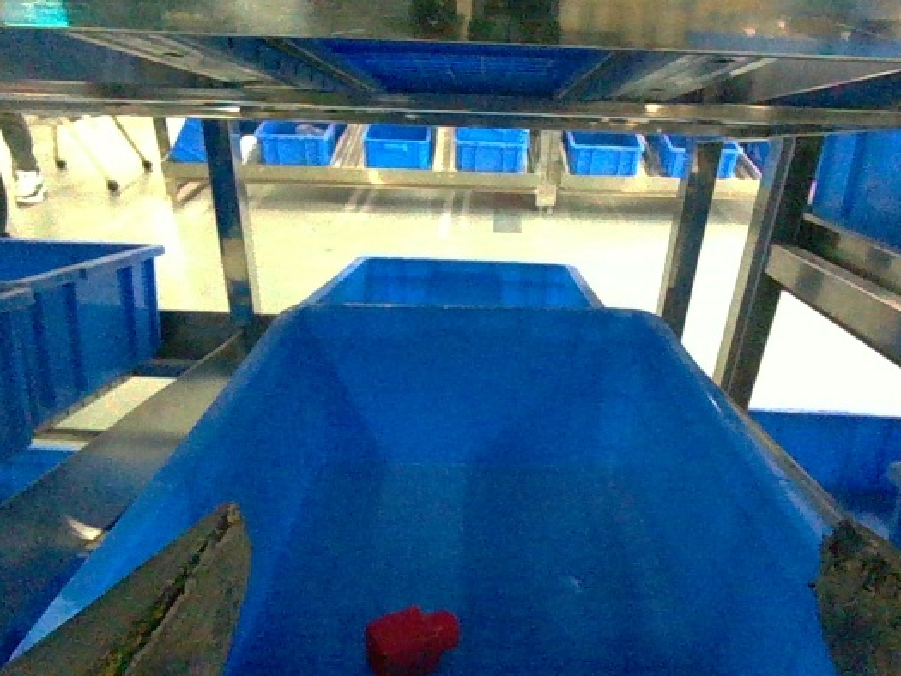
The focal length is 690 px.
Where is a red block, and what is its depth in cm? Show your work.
Pixel: (411, 640)
Opposite edges: (370, 661), (458, 623)
Apparent span = √((458 − 370)² + (661 − 623)²) = 96 px
Actual span ≈ 6.0 cm
Depth = focal length × actual span / apparent span = 690 × 6.0 / 96 = 43.1 cm
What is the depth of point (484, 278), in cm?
104.7
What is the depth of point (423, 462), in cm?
67.4
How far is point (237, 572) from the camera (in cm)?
9.4
